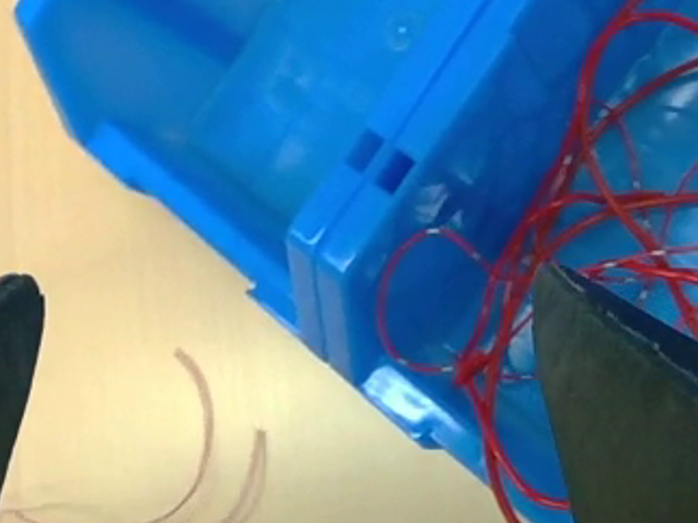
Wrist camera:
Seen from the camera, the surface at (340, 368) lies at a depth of 27.8 cm.
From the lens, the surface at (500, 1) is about 21.8 cm away.
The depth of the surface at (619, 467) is 11.2 cm.
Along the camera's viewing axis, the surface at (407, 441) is 32.9 cm out.
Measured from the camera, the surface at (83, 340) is 39.6 cm away.
